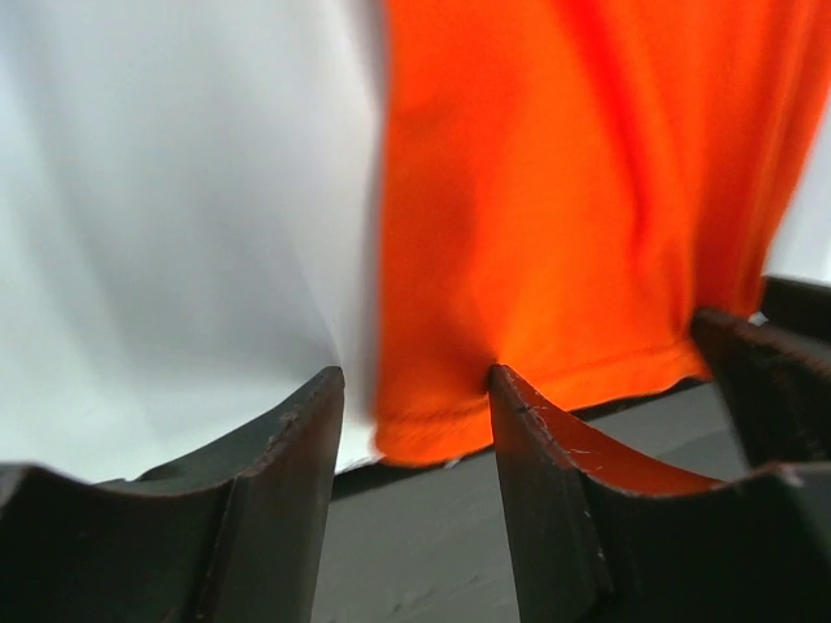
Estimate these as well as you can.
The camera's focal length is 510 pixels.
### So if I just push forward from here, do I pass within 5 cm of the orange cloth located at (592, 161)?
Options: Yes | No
No

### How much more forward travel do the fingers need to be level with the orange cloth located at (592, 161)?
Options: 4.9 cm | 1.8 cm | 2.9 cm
4.9 cm

